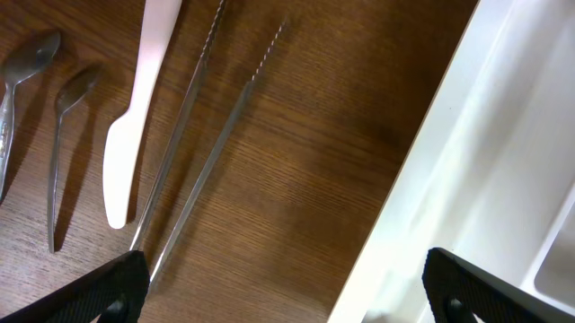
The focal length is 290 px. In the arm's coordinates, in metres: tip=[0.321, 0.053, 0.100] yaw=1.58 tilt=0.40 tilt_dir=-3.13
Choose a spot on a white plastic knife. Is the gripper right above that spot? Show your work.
White plastic knife: at (146, 70)
Spot straight below the gripper: (286, 201)
Gap right in the picture: about -0.094 m
Gap up in the picture: about 0.088 m
Picture right, in the arm's axes = (cos(yaw), sin(yaw)) = (cos(1.58), sin(1.58)) = (-0.009, 1.000)
Picture up, in the arm's axes = (-sin(yaw), cos(yaw)) = (-1.000, -0.009)
Move = gap right * picture right + gap up * picture up = -0.094 * (-0.009, 1.000) + 0.088 * (-1.000, -0.009) = (-0.087, -0.095) m
New position = tip + move = (0.321, 0.053) + (-0.087, -0.095) = (0.234, -0.042) m
Distance to move = sqrt((-0.087)^2 + (-0.095)^2) = 0.129 m
Lined up (within 0.02 m)? 0.129 >= 0.02, so no
